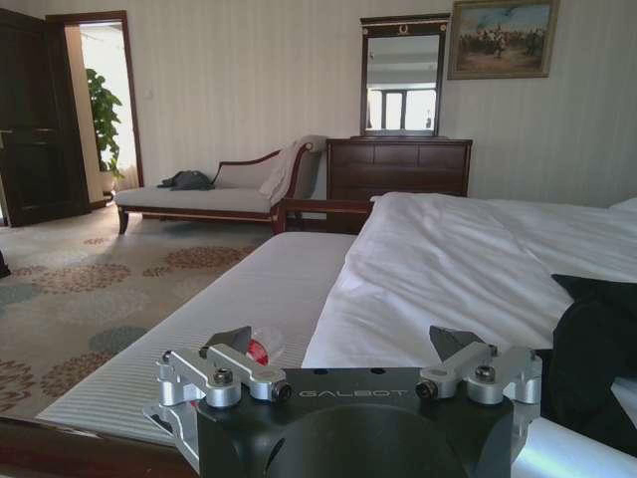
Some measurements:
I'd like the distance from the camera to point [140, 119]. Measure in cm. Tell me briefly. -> 396 centimeters from the camera.
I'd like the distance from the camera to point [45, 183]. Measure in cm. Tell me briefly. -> 399 centimeters from the camera.
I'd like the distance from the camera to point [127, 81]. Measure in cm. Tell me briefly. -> 404 centimeters from the camera.
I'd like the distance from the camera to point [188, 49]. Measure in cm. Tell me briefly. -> 369 centimeters from the camera.
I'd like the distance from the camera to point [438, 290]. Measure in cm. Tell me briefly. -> 66 centimeters from the camera.
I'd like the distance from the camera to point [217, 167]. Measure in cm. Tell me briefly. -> 393 centimeters from the camera.
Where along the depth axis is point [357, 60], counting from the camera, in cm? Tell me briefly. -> About 342 centimeters from the camera.
